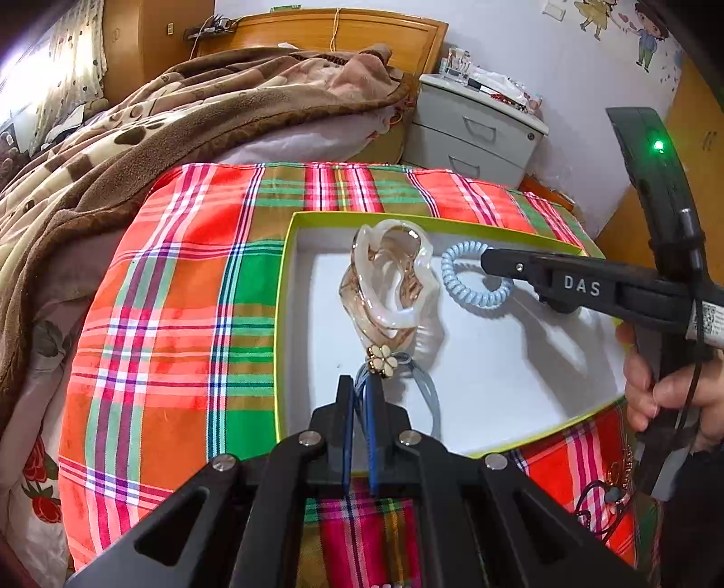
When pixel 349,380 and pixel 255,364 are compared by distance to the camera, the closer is pixel 349,380.
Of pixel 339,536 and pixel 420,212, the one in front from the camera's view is pixel 339,536.
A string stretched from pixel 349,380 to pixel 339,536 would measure 77mm.
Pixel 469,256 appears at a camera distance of 205mm.
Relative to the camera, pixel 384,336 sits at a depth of 141mm.
